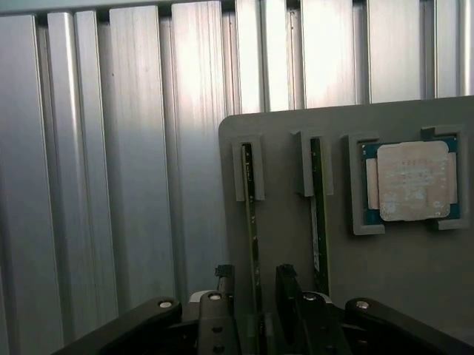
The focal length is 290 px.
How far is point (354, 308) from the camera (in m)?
0.097
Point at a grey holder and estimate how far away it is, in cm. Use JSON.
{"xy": [415, 296], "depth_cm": 17.6}
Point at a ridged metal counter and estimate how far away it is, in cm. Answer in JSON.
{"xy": [112, 186], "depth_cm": 19.0}
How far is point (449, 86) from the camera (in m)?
0.176
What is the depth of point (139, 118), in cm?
18.7
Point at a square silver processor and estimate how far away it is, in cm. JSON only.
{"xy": [411, 181], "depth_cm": 16.0}
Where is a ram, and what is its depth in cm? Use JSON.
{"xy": [251, 214], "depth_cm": 16.2}
